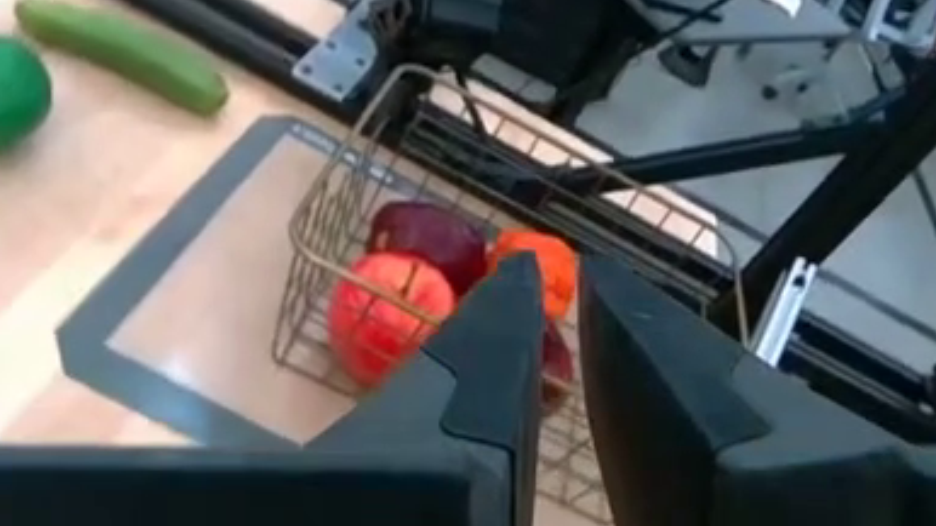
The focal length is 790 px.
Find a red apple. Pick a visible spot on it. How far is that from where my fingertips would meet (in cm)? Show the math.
Where the fingertips would meet: pixel (556, 294), depth ≈ 11.0 cm
Red apple: pixel (377, 330), depth ≈ 45.3 cm
Forward = object depth − fingertip depth = 45.3 − 11.0 = 34.3 cm
Right of the fingertips ≈ -7.2 cm
Down from the fingertips ≈ 8.1 cm
Straight-line distance = √(forward² + right² + down²) = √(34.3² + (-7.2)² + 8.1²) = 36.0 cm
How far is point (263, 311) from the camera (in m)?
0.502
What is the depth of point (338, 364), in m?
0.488
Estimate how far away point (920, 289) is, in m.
2.909
